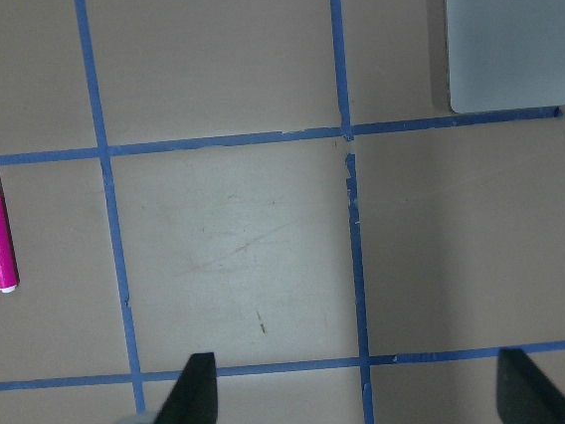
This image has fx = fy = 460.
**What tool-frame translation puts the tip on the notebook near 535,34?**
right by 18.6 centimetres; up by 17.5 centimetres; forward by 28.8 centimetres

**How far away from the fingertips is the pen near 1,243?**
44.7 centimetres

